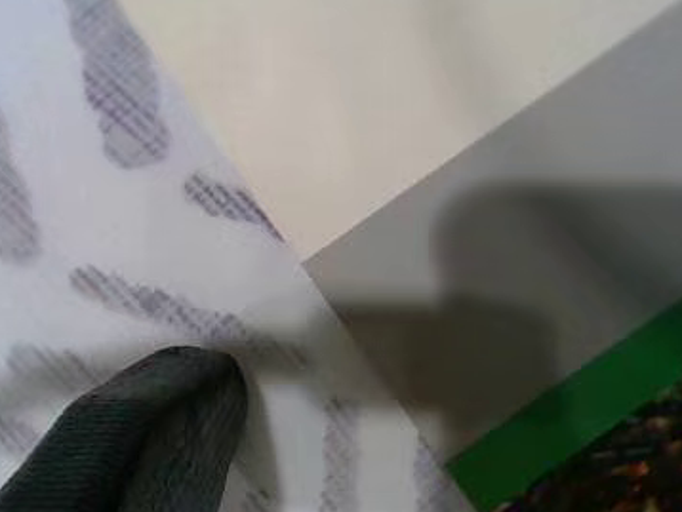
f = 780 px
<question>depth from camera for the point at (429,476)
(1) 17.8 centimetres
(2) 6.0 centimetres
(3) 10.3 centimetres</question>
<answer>3</answer>
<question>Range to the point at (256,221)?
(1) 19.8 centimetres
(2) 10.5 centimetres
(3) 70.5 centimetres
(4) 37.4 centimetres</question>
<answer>2</answer>
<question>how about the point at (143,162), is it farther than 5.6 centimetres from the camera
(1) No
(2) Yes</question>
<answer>2</answer>
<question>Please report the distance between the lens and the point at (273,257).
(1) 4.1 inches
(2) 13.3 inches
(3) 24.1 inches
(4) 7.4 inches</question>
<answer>1</answer>
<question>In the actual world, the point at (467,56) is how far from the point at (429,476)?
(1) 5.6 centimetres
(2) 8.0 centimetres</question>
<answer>1</answer>
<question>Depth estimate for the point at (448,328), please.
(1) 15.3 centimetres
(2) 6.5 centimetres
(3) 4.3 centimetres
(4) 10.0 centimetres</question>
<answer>4</answer>
